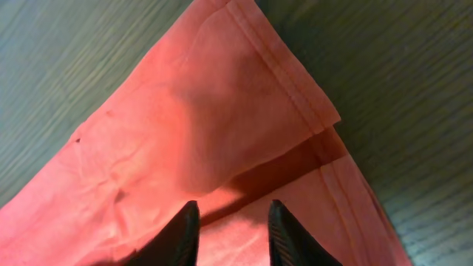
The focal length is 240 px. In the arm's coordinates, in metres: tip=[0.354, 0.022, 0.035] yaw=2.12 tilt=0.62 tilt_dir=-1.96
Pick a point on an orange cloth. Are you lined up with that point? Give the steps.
Orange cloth: at (202, 133)
Where the gripper would land, going straight down: (262, 199)
Error right in the picture ≈ -0.035 m
Error up in the picture ≈ 0.037 m
Picture right, in the arm's axes = (cos(yaw), sin(yaw)) = (cos(2.12), sin(2.12)) = (-0.522, 0.853)
Picture up, in the arm's axes = (-sin(yaw), cos(yaw)) = (-0.853, -0.522)
Move = error right × picture right + error up × picture up = -0.035 × (-0.522, 0.853) + 0.037 × (-0.853, -0.522) = (-0.013, -0.049) m
New position = tip + move = (0.354, 0.022) + (-0.013, -0.049) = (0.341, -0.027) m
Length of the move = √((-0.013)² + (-0.049)²) = 0.051 m
Lined up (within 0.02 m)? 0.051 ≥ 0.02, so no
